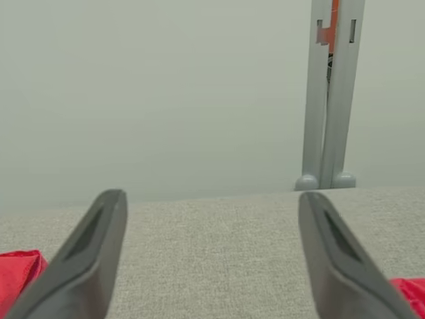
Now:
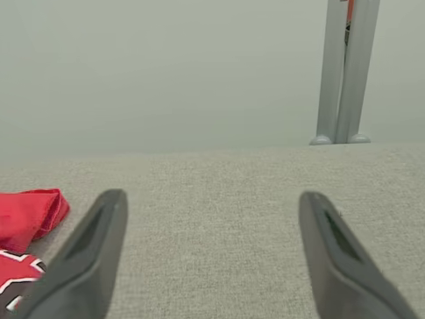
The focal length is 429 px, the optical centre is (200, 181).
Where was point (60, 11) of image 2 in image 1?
[43, 57]
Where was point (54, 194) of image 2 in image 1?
[34, 256]
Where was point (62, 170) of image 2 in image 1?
[43, 224]
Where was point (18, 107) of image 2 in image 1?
[1, 151]
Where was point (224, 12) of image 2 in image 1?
[207, 57]
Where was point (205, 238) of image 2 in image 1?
[190, 302]
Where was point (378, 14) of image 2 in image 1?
[358, 57]
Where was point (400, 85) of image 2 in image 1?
[381, 124]
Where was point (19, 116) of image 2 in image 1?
[2, 160]
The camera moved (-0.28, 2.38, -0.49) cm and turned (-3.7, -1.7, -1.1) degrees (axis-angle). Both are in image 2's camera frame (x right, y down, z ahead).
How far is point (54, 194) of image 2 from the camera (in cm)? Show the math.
Match in image 1: (34, 256)
Lens distortion: small
With the camera's turn undone = (34, 256) rotated by (3.7, 1.7, 1.1) degrees = (49, 224)
Disparity in y = 224 - 194 = 30 px
Pixels from centre = 224 - 181 = 43 px
Depth = (focal length × move down - pixels from centre × move ahead) / disparity = (429 × 2.38 - 43 × (-0.49)) / 30 = (1021.02 - (-21.07)) / 30 = 1042.09 / 30 = 34.7 cm
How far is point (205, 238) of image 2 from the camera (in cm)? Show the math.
Match in image 1: (190, 302)
Lens distortion: small
With the camera's turn undone = (190, 302) rotated by (3.7, 1.7, 1.1) degrees = (201, 272)
Disparity in y = 272 - 238 = 34 px
Pixels from centre = 272 - 181 = 91 px
Depth = (focal length × move down - pixels from centre × move ahead) / disparity = (429 × 2.38 - 91 × (-0.49)) / 34 = (1021.02 - (-44.59)) / 34 = 1065.61 / 34 = 31.3 cm
